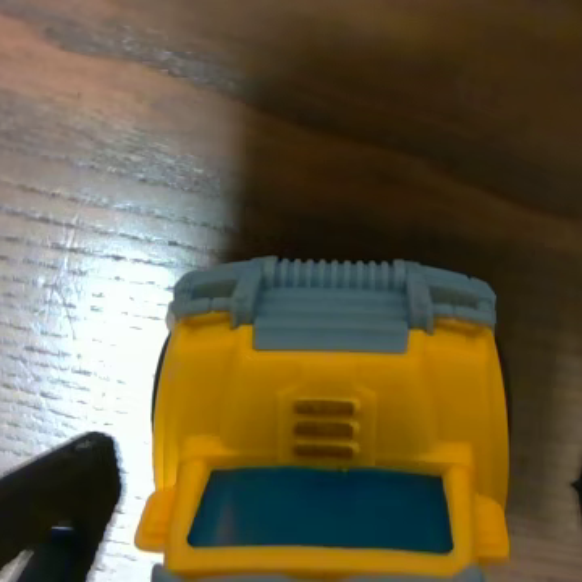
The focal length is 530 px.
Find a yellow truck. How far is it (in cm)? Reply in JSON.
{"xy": [328, 401], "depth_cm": 7.5}
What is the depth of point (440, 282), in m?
0.089
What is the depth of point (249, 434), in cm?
7.5
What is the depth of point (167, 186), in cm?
10.7
